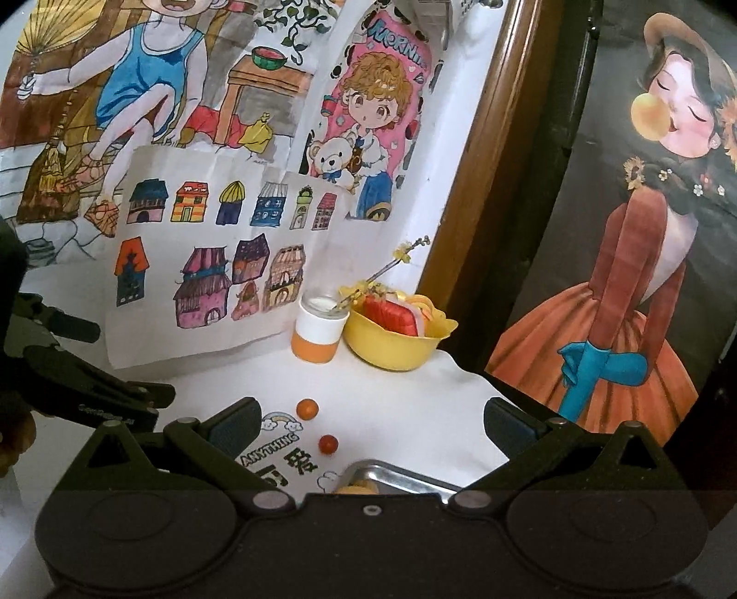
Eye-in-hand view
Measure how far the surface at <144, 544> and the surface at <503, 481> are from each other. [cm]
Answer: About 6.7 cm, straight-line.
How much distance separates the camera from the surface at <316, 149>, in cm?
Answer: Maybe 44.4 cm.
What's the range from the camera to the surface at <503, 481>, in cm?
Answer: Its depth is about 6.1 cm.
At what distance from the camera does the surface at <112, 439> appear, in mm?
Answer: Estimated at 66 mm.
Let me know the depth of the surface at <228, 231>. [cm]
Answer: That's 38.5 cm.
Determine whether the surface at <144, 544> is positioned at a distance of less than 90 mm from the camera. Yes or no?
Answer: yes
